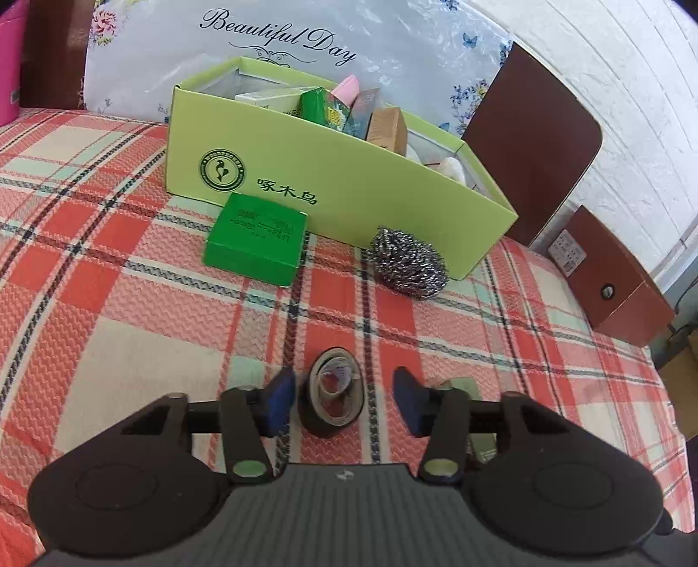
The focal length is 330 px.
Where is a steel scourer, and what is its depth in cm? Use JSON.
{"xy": [408, 268], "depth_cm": 22.7}
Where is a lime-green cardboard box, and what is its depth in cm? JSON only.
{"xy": [349, 174], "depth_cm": 21.3}
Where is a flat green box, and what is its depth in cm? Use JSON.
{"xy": [257, 240], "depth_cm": 19.8}
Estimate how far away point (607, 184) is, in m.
0.395
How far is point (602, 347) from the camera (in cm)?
35.7
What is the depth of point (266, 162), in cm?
20.5
